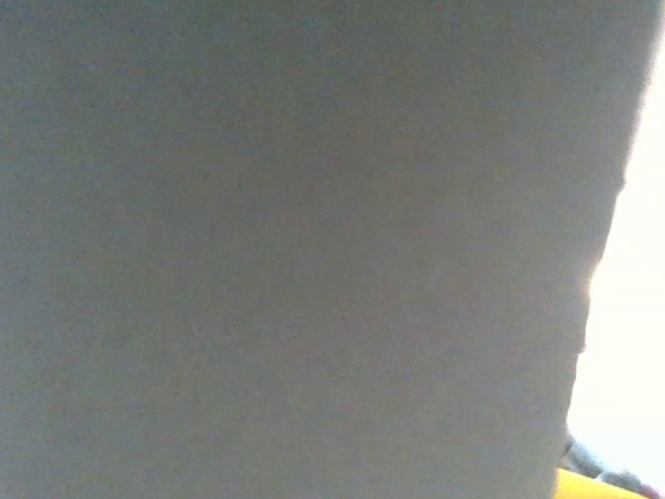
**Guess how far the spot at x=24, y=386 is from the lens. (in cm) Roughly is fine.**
5 centimeters from the camera.

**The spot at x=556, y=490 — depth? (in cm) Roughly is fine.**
Its depth is about 7 centimeters.

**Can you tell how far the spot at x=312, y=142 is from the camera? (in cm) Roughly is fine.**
Close to 5 centimeters.

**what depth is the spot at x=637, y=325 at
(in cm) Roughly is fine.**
The spot at x=637, y=325 sits about 25 centimeters away.

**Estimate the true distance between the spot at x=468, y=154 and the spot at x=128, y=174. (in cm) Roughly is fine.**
I get 3 centimeters.

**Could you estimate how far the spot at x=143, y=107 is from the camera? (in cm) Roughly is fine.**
Maybe 4 centimeters.

